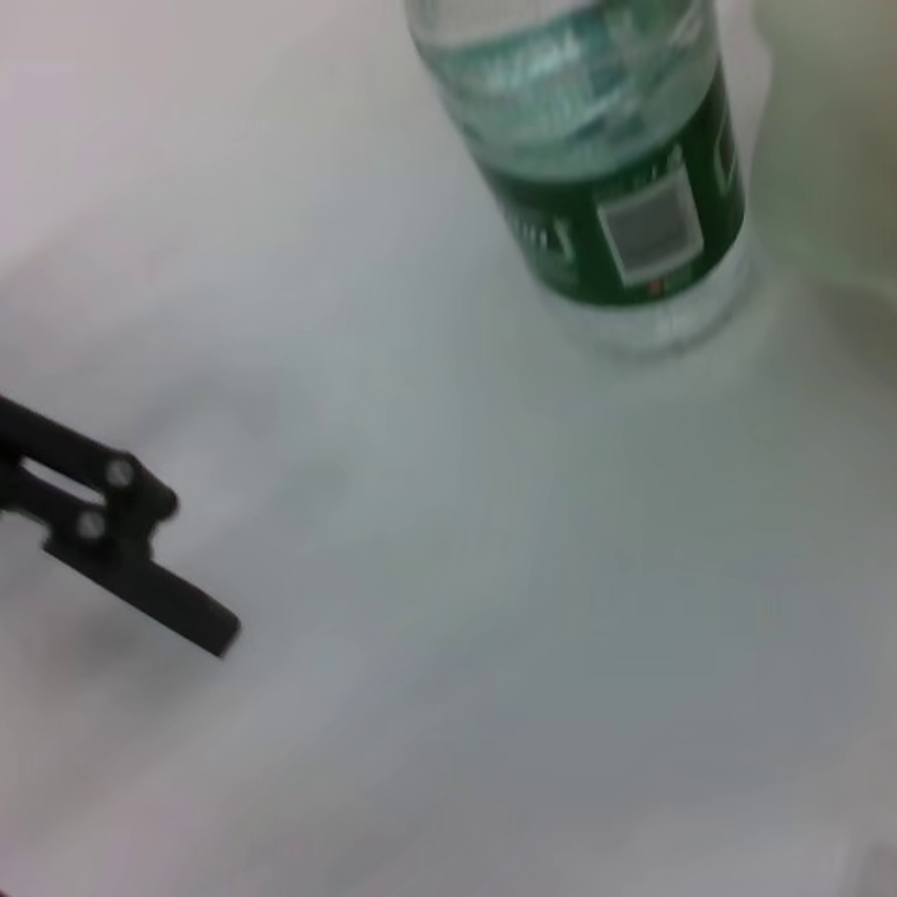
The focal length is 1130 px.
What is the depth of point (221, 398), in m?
0.34
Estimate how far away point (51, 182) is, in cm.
39.9
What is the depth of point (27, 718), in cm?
30.6
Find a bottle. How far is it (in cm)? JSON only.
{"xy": [587, 103], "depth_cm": 22.0}
